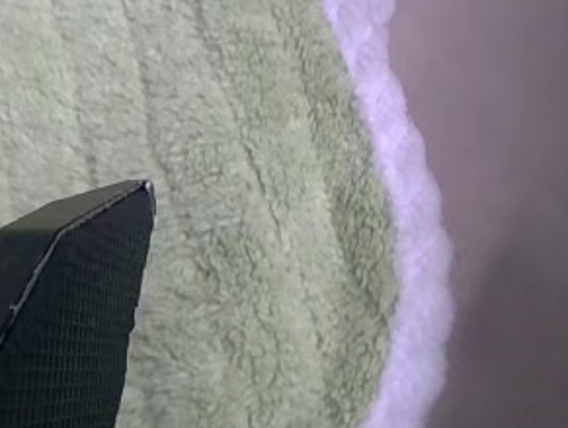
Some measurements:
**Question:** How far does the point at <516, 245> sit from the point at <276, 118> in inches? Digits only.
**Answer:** 1.8

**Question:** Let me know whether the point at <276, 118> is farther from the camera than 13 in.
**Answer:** Nope

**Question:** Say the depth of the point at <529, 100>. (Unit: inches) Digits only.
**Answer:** 5.8

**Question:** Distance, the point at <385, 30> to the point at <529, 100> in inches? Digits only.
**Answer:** 1.3

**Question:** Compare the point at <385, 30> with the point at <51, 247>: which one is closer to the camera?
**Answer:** point at <51, 247>

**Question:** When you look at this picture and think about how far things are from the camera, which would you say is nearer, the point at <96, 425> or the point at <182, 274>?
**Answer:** point at <96, 425>

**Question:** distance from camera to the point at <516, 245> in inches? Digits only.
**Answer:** 5.1

